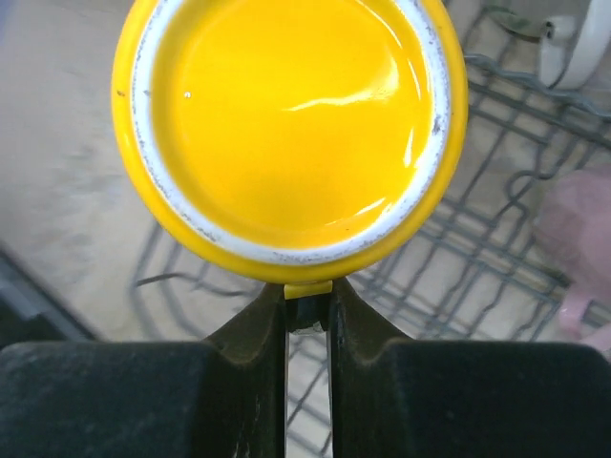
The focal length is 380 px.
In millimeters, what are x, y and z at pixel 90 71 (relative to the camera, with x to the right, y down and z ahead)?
(-237, -174, 396)

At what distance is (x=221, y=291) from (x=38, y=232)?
0.249 meters

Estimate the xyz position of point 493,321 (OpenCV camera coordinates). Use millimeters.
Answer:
(144, 69, 296)

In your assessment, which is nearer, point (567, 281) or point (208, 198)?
point (208, 198)

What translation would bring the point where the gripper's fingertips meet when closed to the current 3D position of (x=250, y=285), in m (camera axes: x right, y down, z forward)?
(-0.057, 0.033, 0.204)

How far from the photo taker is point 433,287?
1.008 ft

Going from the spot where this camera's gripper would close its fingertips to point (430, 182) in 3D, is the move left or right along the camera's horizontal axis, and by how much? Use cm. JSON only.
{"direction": "right", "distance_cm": 2.9}

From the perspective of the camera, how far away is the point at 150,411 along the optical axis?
31 millimetres

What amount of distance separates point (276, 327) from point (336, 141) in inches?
1.84

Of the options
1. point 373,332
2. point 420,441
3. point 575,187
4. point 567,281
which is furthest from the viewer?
point 567,281

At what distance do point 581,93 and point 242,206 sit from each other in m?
0.292

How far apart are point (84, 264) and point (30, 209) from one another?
0.101 m

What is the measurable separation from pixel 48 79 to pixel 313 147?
463 mm

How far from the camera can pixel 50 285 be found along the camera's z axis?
43.6cm

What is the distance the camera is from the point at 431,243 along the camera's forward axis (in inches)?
12.01

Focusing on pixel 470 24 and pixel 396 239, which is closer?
pixel 396 239

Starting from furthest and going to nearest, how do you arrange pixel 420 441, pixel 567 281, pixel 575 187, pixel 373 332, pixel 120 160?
pixel 120 160, pixel 567 281, pixel 575 187, pixel 373 332, pixel 420 441

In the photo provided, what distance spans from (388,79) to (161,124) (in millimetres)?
54

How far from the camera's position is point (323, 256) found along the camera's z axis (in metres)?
0.088

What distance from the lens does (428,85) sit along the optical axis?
0.086m

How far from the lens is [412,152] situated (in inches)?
3.52

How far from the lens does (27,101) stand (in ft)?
1.394

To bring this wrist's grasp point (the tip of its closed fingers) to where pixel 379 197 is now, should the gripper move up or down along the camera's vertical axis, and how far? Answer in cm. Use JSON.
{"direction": "up", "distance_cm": 2.4}

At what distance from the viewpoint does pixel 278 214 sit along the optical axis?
90mm

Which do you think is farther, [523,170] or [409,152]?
[523,170]

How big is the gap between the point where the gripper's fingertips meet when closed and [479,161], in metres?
0.206

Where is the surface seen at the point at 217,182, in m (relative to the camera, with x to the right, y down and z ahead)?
(-0.022, -0.012, 0.089)
